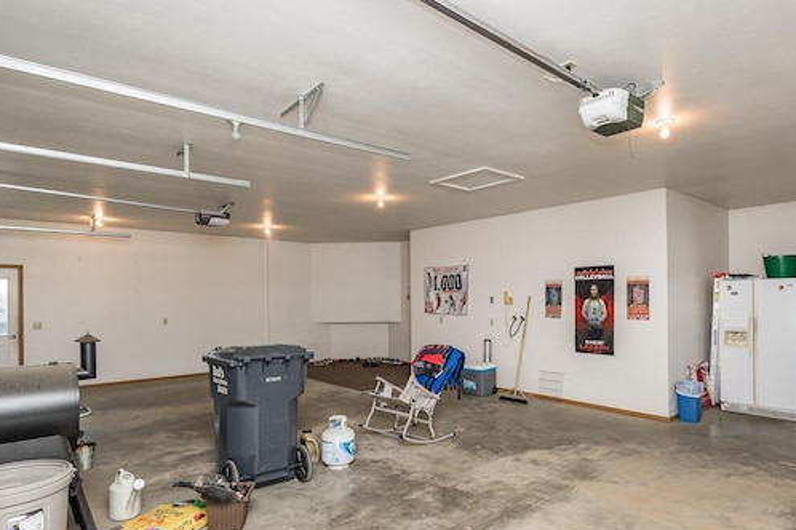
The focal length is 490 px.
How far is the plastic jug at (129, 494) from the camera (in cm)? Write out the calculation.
Edges: (122, 468), (122, 522)
Real size ≈ 37.9 cm
Size in pixels = 522 − 468 = 54 px
Distance from the camera = focal length × real size ÷ size in pixels = 490 × 37.9 ÷ 54 = 343.9 cm
